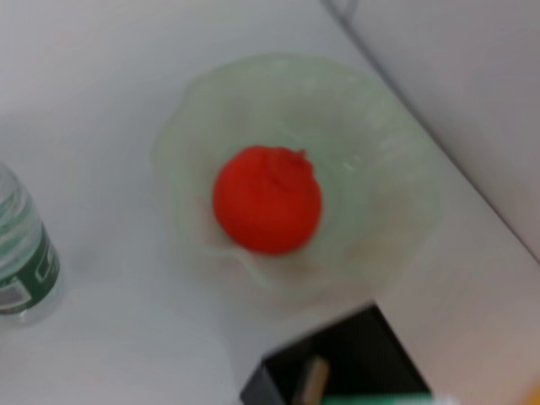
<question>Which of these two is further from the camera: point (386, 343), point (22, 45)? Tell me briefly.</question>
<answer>Probably point (22, 45).</answer>
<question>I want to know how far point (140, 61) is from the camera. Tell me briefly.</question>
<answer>About 47.6 cm from the camera.</answer>
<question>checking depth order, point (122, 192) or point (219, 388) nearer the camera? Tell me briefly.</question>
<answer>Closer: point (219, 388)</answer>
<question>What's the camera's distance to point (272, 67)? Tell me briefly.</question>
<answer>42.1 cm, roughly.</answer>
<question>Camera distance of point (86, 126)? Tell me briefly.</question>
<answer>About 43.2 cm from the camera.</answer>
